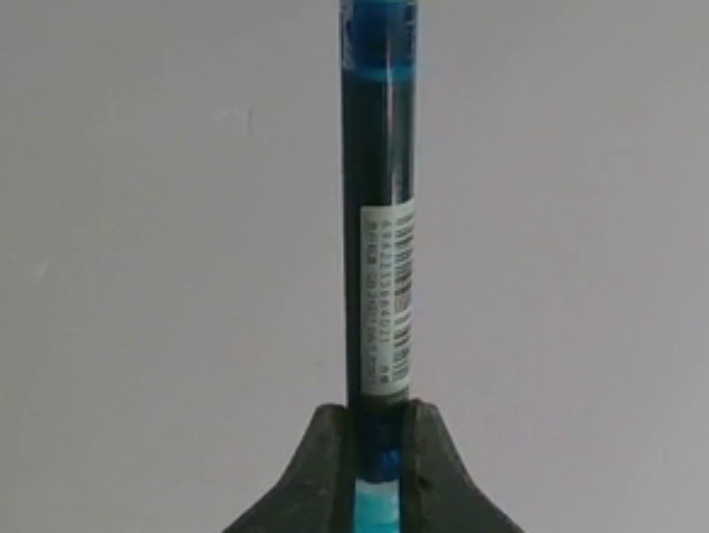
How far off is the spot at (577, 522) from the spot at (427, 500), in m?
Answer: Roughly 0.523 meters
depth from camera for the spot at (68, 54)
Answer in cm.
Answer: Roughly 49.3 centimeters
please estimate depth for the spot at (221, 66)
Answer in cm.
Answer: Roughly 49.0 centimeters
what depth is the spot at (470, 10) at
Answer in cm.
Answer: Roughly 46.7 centimeters
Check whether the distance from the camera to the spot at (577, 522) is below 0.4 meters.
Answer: No
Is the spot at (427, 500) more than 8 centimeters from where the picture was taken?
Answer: Yes
